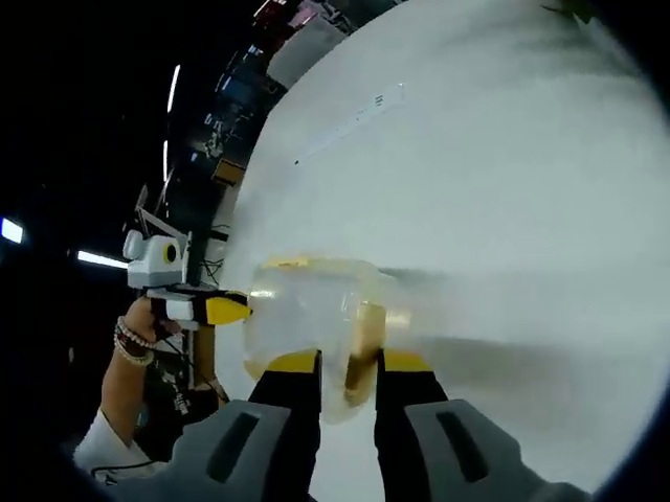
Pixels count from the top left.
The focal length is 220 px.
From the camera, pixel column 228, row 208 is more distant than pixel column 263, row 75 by 52.0 in.
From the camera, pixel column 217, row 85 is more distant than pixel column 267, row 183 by 104.7 in.
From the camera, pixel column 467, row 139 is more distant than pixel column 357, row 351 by 1.8 in.
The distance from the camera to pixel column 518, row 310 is 4.2 in.
